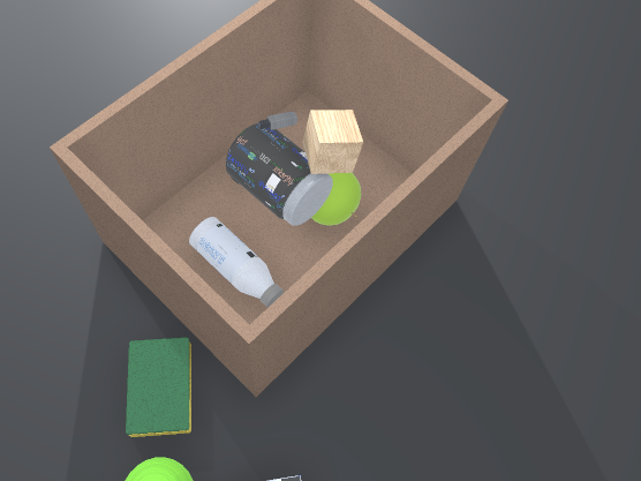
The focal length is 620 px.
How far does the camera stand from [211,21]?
1025 millimetres

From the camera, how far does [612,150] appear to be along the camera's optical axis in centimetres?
95.7

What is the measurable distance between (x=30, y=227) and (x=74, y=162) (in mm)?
258

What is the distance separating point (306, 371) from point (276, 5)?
45.1 centimetres

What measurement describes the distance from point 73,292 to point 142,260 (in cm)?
17.4

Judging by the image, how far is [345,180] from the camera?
0.805 m

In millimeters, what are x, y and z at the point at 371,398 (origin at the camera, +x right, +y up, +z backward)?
(63, -196, -762)

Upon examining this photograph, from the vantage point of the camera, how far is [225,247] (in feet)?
2.572

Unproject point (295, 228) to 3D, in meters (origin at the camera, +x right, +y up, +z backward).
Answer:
(-0.035, 0.016, -0.858)

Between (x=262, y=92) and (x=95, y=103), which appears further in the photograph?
(x=95, y=103)

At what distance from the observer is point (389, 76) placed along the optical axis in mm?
805

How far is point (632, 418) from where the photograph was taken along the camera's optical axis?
773 mm

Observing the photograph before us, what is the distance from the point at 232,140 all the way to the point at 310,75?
0.519ft

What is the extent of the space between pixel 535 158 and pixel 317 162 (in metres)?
0.397

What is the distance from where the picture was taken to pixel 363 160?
3.007ft

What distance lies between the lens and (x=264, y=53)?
0.808 m

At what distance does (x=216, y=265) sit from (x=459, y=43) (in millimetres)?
565

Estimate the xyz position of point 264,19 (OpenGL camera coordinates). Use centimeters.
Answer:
(-6.8, 26.8, -75.8)

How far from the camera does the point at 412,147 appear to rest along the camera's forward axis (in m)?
0.869
